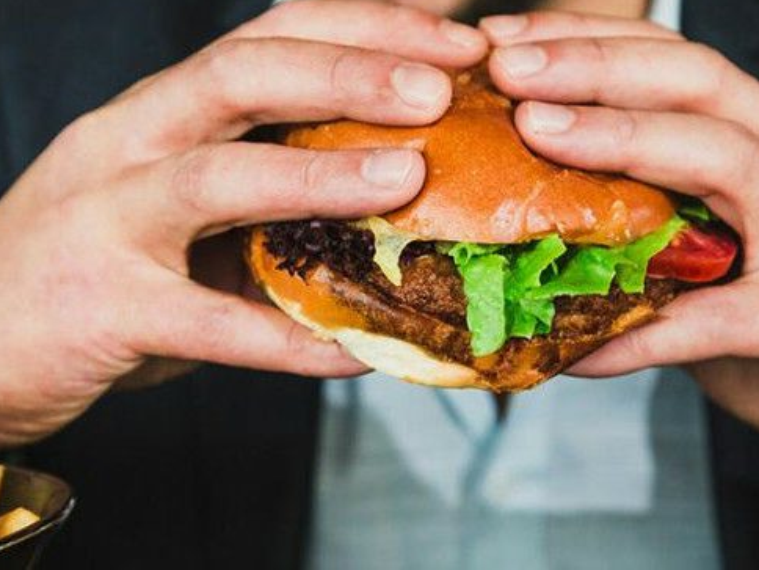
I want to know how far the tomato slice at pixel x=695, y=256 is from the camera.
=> 47.2 cm
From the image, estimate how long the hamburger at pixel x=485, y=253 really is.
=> 12.2 cm
